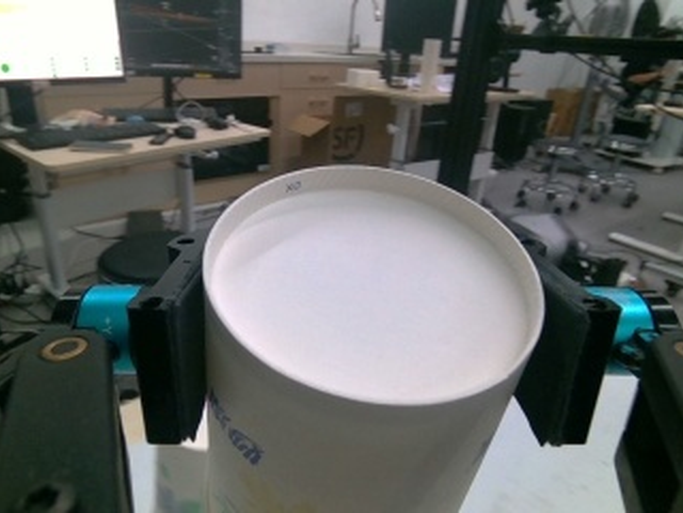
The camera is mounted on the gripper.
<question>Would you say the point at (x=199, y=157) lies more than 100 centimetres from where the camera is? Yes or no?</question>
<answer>Yes.</answer>
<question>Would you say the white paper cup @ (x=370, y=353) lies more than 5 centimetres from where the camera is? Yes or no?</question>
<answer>Yes.</answer>
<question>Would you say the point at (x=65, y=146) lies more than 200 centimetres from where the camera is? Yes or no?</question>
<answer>No.</answer>
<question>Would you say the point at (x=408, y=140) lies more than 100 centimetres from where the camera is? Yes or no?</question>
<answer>Yes.</answer>
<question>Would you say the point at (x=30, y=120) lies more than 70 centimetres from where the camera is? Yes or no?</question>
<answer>Yes.</answer>
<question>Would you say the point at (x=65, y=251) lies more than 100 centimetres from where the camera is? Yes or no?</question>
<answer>Yes.</answer>
